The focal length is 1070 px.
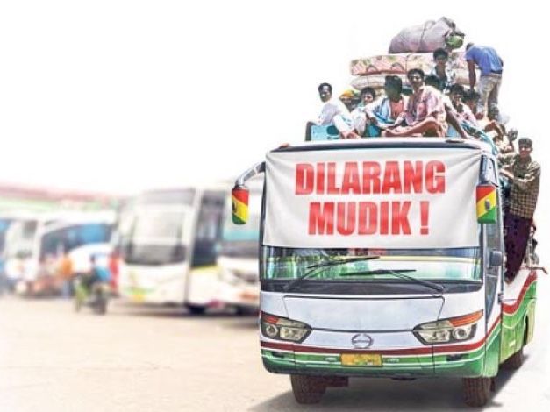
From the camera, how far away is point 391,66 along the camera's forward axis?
11418 millimetres

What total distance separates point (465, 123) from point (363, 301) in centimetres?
243

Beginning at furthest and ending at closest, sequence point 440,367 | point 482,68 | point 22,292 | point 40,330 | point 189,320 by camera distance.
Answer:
point 22,292
point 189,320
point 40,330
point 482,68
point 440,367

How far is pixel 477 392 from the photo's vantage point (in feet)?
30.2

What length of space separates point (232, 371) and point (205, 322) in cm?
895

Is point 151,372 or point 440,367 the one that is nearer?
point 440,367

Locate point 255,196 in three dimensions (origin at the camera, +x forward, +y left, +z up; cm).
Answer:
(2025, 36, 17)

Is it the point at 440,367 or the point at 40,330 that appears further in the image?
the point at 40,330

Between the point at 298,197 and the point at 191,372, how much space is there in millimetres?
3734

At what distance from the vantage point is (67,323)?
2080 centimetres

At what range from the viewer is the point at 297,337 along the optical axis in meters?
8.94

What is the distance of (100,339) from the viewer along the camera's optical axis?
16695 millimetres

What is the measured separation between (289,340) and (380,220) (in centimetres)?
126

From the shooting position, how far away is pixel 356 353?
28.6ft

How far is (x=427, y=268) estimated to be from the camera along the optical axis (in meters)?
8.78

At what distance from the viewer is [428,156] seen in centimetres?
897

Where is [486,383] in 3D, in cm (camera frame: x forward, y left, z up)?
(922, -182, -153)

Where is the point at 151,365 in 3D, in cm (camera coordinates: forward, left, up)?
(1300, 150, -193)

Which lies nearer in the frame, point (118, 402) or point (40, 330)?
point (118, 402)

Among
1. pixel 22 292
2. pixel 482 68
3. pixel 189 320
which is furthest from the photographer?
pixel 22 292

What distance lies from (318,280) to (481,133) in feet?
7.77

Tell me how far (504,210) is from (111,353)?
244 inches

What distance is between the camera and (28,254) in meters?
34.3
